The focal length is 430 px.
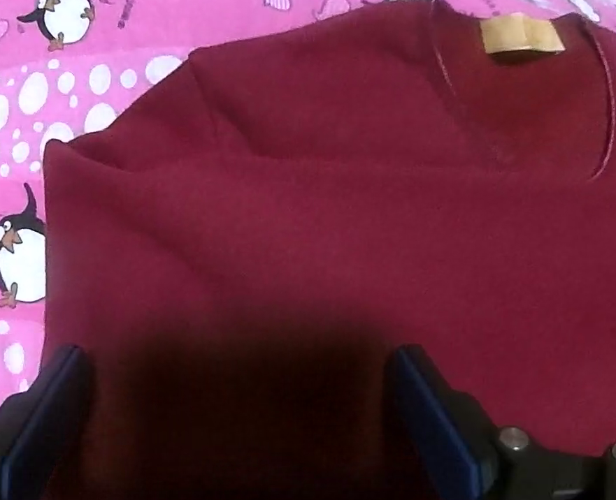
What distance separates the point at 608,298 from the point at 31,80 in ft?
0.967

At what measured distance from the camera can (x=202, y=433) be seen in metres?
0.108

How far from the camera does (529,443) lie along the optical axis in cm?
7.4

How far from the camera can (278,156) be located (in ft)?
0.534

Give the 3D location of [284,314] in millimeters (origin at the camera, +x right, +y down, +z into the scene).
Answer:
(-7, 19, 128)

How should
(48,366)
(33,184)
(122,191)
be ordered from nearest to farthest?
1. (48,366)
2. (122,191)
3. (33,184)

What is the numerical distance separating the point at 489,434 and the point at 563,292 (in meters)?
0.097

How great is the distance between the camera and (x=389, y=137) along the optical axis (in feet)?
0.559

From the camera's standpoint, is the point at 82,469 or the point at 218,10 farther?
the point at 218,10

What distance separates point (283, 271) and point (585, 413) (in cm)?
12.5

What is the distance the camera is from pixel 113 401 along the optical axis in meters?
0.107

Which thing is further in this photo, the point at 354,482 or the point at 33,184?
the point at 33,184

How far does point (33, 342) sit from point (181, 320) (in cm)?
6.9

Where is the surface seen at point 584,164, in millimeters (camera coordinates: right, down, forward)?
(136, -38, 174)

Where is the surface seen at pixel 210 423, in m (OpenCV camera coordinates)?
(-0.026, 0.048, 0.109)

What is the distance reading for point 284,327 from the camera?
0.414ft

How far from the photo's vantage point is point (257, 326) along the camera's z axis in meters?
0.125

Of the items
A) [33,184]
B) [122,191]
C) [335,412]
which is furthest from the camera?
[33,184]

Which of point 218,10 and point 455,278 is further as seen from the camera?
point 218,10

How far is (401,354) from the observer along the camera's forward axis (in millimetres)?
110

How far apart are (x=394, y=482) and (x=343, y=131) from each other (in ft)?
0.423

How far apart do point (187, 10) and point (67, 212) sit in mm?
116

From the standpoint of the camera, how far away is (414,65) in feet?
0.595
